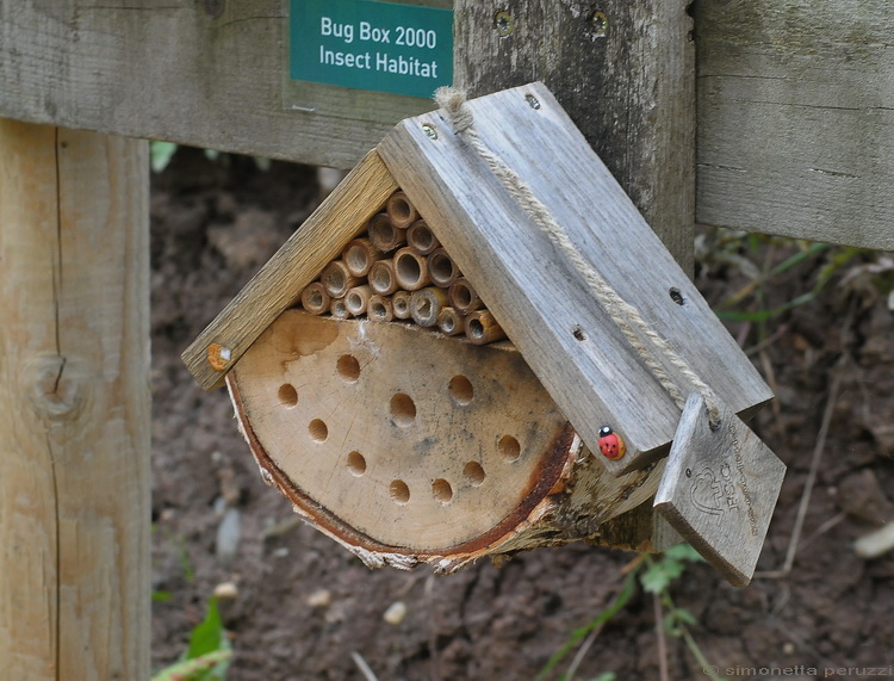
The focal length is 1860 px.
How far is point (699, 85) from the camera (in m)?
0.761
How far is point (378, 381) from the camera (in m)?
0.758
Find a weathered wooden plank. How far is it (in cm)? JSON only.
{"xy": [551, 280], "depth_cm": 69.6}
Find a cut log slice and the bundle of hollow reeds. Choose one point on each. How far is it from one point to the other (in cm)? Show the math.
Cut log slice: at (399, 434), depth ~ 75.6 cm
Bundle of hollow reeds: at (402, 279), depth ~ 73.2 cm
Difference in the image plane ~ 6.2 cm
Depth difference = 75.6 - 73.2 = 2.4 cm
Total distance = sqrt(difference in the image plane**2 + depth difference**2) = sqrt(6.2**2 + 2.4**2) = 6.6 cm
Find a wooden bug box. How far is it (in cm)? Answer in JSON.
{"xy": [465, 346], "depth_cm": 72.7}
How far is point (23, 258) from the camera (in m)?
1.127
